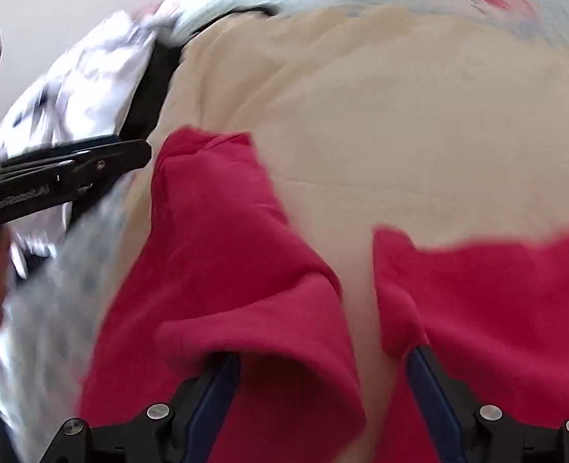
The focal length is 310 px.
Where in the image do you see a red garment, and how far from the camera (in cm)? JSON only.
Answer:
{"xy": [527, 324], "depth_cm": 11.3}

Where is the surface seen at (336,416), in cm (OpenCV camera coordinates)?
(2.1, 7.9, 11.7)

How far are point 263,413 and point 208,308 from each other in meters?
0.059

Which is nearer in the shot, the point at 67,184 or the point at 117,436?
the point at 117,436

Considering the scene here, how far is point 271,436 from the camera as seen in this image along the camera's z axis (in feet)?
0.393

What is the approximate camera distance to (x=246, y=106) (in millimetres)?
300

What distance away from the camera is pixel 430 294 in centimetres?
13.8

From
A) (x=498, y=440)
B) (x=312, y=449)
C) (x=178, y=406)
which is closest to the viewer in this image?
(x=498, y=440)

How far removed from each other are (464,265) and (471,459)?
0.364 ft

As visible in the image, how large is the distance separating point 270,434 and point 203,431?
0.063 metres

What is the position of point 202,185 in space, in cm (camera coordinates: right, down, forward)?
(-4.8, -2.8, 17.9)

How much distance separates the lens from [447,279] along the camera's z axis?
14.1 cm

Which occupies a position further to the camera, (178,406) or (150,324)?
(150,324)

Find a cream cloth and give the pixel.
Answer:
[426, 130]

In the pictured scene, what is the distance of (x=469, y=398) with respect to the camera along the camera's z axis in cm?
6.8

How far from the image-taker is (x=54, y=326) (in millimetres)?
176

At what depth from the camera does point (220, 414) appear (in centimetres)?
8.4

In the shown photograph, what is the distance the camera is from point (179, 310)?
16.0 cm

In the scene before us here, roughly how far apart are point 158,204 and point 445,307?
174 mm
